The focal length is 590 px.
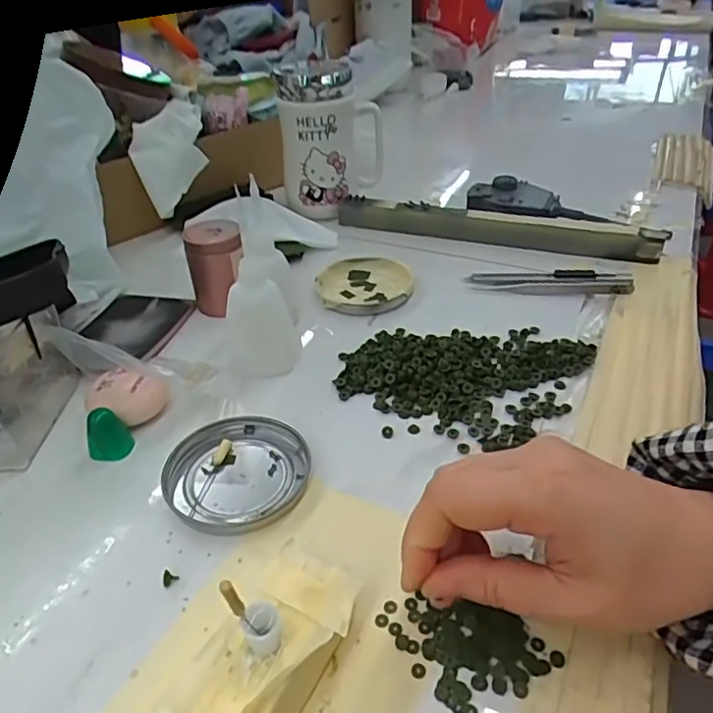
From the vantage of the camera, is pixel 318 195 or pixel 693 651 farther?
pixel 318 195

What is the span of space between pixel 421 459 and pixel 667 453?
0.418ft

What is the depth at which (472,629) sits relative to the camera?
0.257 meters

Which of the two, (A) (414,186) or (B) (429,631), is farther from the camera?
(A) (414,186)

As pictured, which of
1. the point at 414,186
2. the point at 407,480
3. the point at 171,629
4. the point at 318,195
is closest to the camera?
the point at 171,629

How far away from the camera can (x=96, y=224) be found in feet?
1.599

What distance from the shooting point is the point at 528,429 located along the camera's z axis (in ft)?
1.167

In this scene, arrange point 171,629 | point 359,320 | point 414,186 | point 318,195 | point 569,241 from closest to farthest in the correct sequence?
point 171,629
point 359,320
point 569,241
point 318,195
point 414,186

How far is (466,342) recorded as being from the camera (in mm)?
417

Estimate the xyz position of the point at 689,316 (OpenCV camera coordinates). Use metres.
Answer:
(0.250, -0.030, 0.445)

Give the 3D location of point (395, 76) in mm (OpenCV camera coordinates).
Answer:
(68, -488, 1035)

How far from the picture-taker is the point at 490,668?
0.801 ft

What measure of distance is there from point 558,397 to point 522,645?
0.547ft

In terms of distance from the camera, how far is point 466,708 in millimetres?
233

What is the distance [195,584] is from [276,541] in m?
0.042

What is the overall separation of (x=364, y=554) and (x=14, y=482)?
0.206 meters

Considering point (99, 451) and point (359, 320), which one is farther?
point (359, 320)

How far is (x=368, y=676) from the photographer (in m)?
0.244

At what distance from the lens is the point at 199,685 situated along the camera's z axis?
21.1 centimetres

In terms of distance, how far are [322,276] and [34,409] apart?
241 millimetres

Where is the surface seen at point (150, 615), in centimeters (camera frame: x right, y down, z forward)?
(-9.3, 11.7, 27.0)

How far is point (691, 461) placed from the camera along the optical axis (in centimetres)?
25.9

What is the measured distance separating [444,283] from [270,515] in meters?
0.261
